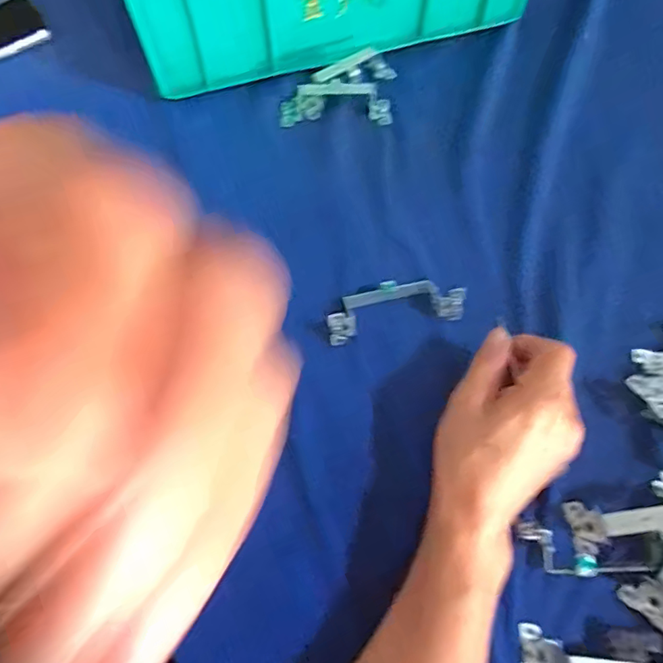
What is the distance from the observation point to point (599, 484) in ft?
1.148

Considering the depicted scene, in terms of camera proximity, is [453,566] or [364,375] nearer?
[453,566]

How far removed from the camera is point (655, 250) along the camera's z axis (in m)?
0.431

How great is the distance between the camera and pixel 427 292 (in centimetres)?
40.6

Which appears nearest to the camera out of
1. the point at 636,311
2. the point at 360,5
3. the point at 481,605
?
the point at 481,605

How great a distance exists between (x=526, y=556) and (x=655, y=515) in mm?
81

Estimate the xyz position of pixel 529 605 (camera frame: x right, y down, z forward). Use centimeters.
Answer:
(12.6, 17.5, 32.1)

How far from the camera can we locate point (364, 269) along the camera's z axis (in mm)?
420

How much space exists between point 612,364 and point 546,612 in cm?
18.6

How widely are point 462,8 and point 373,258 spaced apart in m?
0.291

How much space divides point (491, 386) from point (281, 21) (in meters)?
0.388

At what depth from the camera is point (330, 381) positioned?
413mm

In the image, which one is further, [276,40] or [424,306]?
[276,40]

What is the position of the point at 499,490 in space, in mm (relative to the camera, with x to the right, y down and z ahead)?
(99, 93, 296)

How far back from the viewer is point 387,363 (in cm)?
40.9

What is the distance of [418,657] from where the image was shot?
10.45 inches

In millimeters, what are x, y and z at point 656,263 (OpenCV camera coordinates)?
(275, -57, 425)

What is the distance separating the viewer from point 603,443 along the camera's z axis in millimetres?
363

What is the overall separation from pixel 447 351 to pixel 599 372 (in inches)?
4.55

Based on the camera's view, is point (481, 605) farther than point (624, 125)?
No

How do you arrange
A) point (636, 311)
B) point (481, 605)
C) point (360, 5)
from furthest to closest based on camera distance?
point (360, 5) > point (636, 311) > point (481, 605)

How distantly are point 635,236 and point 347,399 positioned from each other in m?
0.290

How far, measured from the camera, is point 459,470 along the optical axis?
30.2cm
